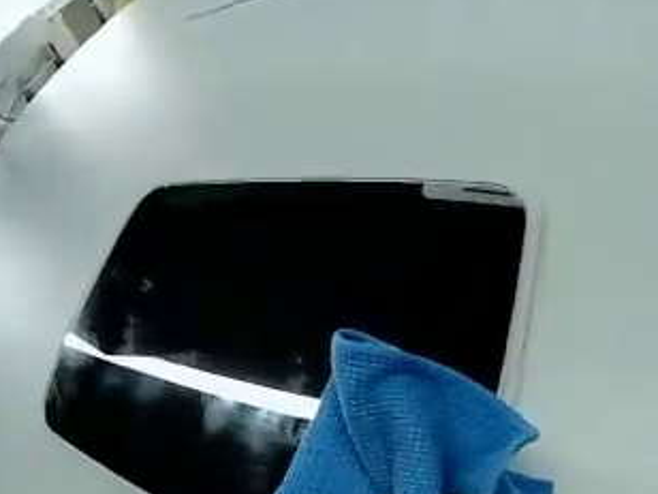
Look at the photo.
Assess if pixel <103, 377> is at a larger distance from the camera than pixel <601, 43>. Format: JSON
=> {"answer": false}
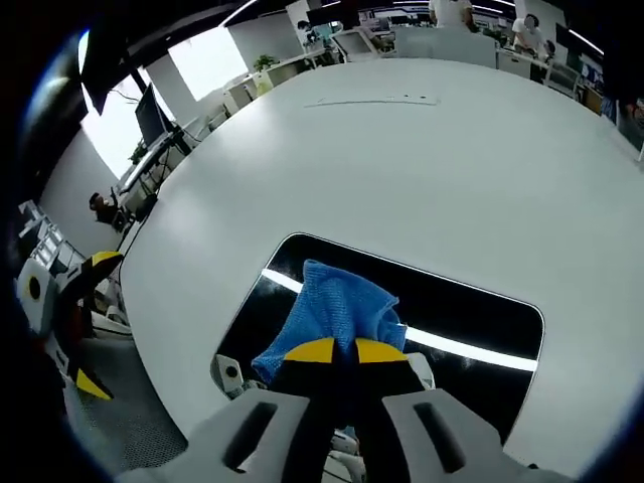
Assess if pixel <478, 157> is at a larger distance from the camera than pixel <303, 79>. Format: JSON
=> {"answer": false}
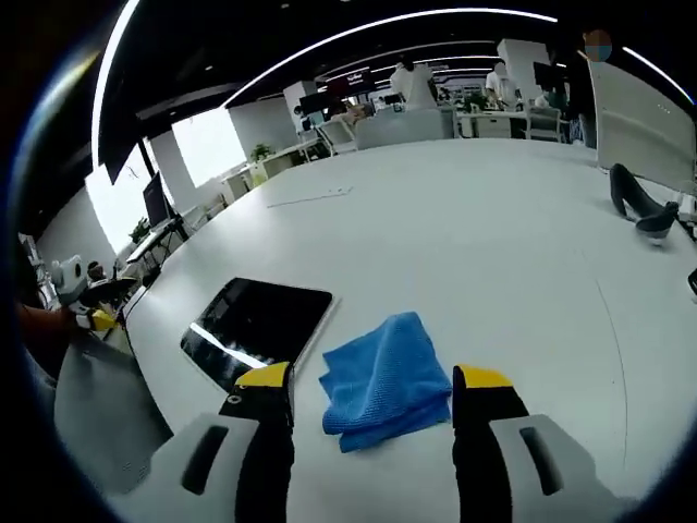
Assess if pixel <249, 364> is at a larger distance from the camera than pixel <445, 361>. Format: JSON
=> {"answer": true}
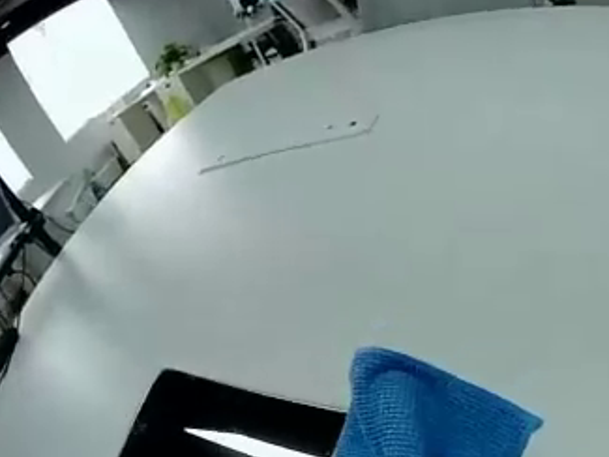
Assess if pixel <388, 88> is at a larger distance from the camera than pixel <385, 381>. Format: JSON
=> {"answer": true}
